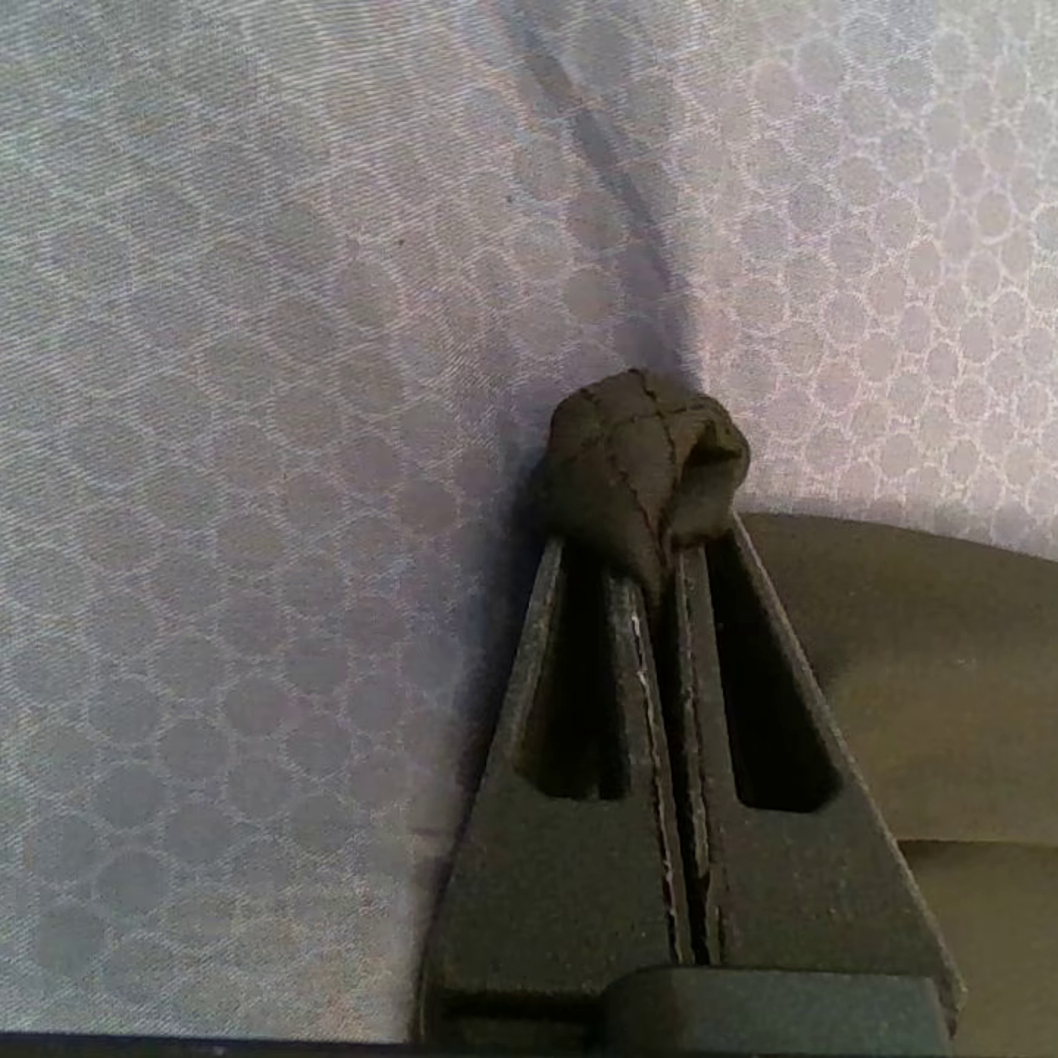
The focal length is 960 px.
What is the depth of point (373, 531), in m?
0.107
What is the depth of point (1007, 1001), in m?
0.162
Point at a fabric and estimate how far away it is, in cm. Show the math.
Location: (645, 457)
Opposite edges: (557, 409), (723, 533)
Span in pixels = sqrt((723 - 557)**2 + (533 - 409)**2) = 207 px
Actual span ~ 2.4 cm
Depth = focal length * actual span / span in pixels = 960 * 2.4 / 207 = 11.1 cm
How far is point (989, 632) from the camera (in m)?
0.141
